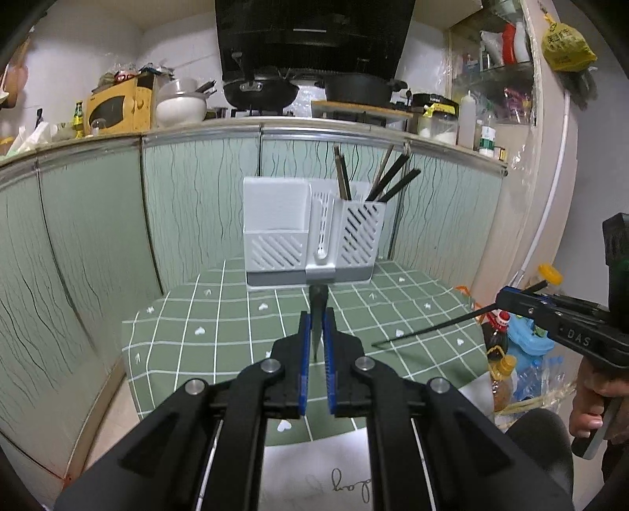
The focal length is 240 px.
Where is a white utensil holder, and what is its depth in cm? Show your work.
Location: (304, 235)
Edge pixels: (243, 232), (381, 232)
Span in pixels = 381 - 243 = 138 px
Real span ≈ 23.5 cm
Depth = focal length * real span / span in pixels = 240 * 23.5 / 138 = 40.9 cm
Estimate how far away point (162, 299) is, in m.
0.351
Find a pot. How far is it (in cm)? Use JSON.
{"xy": [344, 87], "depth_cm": 77.0}
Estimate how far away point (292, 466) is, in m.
0.164
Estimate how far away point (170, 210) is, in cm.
73.6
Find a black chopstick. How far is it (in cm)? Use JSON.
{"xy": [413, 173], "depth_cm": 34.7}
